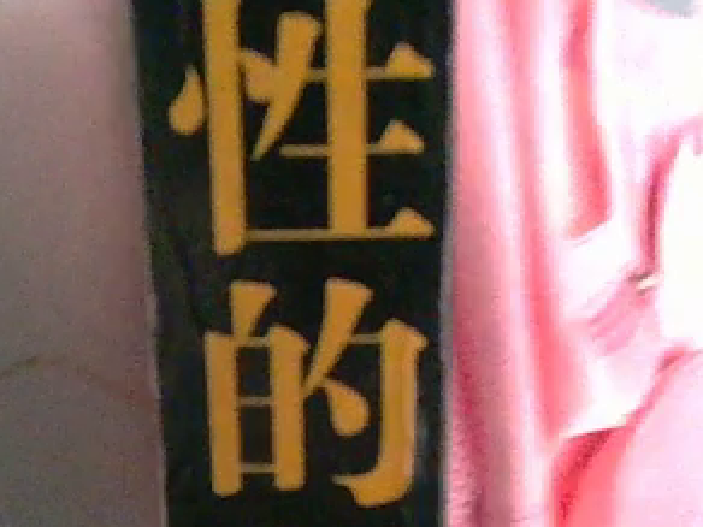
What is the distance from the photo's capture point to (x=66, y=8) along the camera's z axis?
0.693 feet

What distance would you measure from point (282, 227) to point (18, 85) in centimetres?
16.9

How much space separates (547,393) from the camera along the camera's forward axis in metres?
0.224

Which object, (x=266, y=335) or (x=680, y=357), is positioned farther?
(x=680, y=357)

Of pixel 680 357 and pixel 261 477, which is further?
pixel 680 357

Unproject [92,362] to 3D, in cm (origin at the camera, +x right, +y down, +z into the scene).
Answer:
(-5.6, 2.1, 20.0)

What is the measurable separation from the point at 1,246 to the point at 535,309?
4.68 inches

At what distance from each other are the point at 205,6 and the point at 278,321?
1.5cm

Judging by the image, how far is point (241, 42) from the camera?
1.69 inches

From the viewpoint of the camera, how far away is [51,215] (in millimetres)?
197

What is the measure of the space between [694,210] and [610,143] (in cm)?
8.7

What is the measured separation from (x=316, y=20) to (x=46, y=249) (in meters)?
0.164

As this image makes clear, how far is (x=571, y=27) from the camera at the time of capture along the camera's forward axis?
281mm

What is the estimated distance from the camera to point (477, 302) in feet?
0.682

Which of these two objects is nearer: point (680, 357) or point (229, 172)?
point (229, 172)

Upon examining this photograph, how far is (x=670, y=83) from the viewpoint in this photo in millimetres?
382

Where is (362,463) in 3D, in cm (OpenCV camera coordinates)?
(0.1, 1.0, 4.7)

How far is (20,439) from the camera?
180mm

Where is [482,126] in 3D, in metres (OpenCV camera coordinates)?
(0.028, -0.029, 0.207)

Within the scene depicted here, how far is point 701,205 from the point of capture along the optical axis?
15.00 inches
